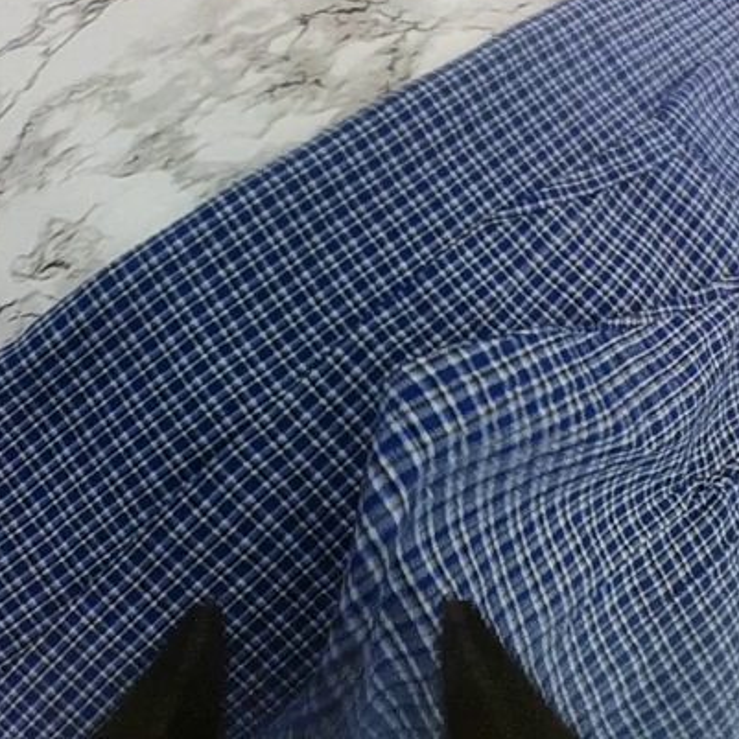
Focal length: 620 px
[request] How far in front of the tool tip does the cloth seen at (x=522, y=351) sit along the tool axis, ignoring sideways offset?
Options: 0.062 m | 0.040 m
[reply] 0.062 m
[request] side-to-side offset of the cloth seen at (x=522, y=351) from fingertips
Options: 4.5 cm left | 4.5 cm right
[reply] 4.5 cm right
